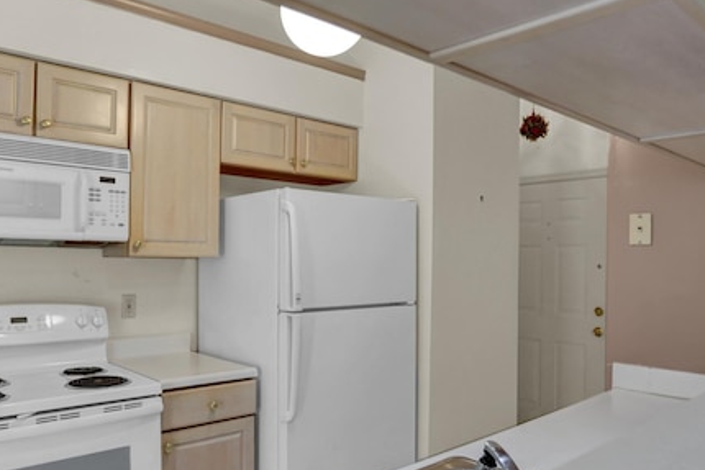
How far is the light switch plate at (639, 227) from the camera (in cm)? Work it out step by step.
Edge pixels: (640, 212), (640, 245)
True span ≈ 13.3 cm
Apparent span = 245 - 212 = 33 px
Focal length ≈ 580 px
Distance from the camera = focal length · true span / apparent span = 580 · 13.3 / 33 = 233.8 cm
